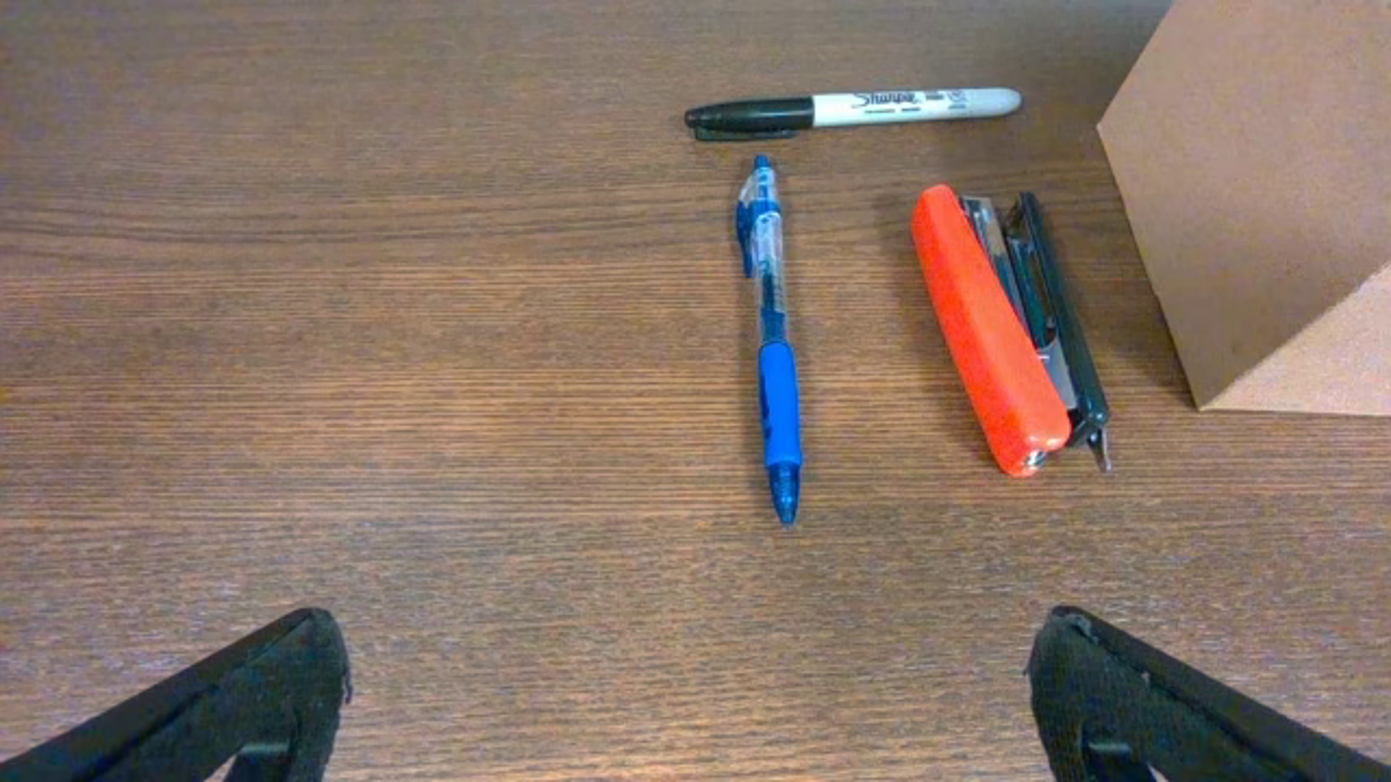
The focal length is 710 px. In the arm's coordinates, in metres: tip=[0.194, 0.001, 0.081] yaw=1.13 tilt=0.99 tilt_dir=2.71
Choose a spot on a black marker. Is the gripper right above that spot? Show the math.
Black marker: pixel (853, 105)
Where the gripper would land: (694, 719)
Offset right in the image ≈ 0.060 m
Offset up in the image ≈ 0.222 m
Image right, in the arm's axes = (cos(yaw), sin(yaw)) = (cos(1.13), sin(1.13)) = (0.427, 0.904)
Image up, in the arm's axes = (-sin(yaw), cos(yaw)) = (-0.904, 0.427)
Move = offset right * image right + offset up * image up = 0.060 * (0.427, 0.904) + 0.222 * (-0.904, 0.427) = (-0.175, 0.149) m
Goal = tip + move = (0.194, 0.001) + (-0.175, 0.149) = (0.019, 0.150) m
Distance to move = sqrt((-0.175)^2 + 0.149^2) = 0.230 m
Lined up (within 0.02 m)? 0.230 >= 0.02, so no
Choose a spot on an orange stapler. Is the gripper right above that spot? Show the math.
Orange stapler: pixel (998, 326)
Where the gripper would land: (694, 719)
Offset right in the image ≈ 0.091 m
Offset up in the image ≈ 0.107 m
Image right, in the arm's axes = (cos(yaw), sin(yaw)) = (cos(1.13), sin(1.13)) = (0.427, 0.904)
Image up, in the arm's axes = (-sin(yaw), cos(yaw)) = (-0.904, 0.427)
Move = offset right * image right + offset up * image up = 0.091 * (0.427, 0.904) + 0.107 * (-0.904, 0.427) = (-0.058, 0.128) m
Goal = tip + move = (0.194, 0.001) + (-0.058, 0.128) = (0.136, 0.129) m
Distance to move = sqrt((-0.058)^2 + 0.128^2) = 0.141 m
Lined up (within 0.02 m)? 0.141 >= 0.02, so no
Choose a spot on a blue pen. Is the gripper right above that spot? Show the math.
Blue pen: pixel (772, 350)
Where the gripper would land: (694, 719)
Offset right in the image ≈ 0.023 m
Offset up in the image ≈ 0.104 m
Image right, in the arm's axes = (cos(yaw), sin(yaw)) = (cos(1.13), sin(1.13)) = (0.427, 0.904)
Image up, in the arm's axes = (-sin(yaw), cos(yaw)) = (-0.904, 0.427)
Move = offset right * image right + offset up * image up = 0.023 * (0.427, 0.904) + 0.104 * (-0.904, 0.427) = (-0.084, 0.065) m
Goal = tip + move = (0.194, 0.001) + (-0.084, 0.065) = (0.110, 0.066) m
Distance to move = sqrt((-0.084)^2 + 0.065^2) = 0.106 m
Lined up (within 0.02 m)? 0.106 >= 0.02, so no
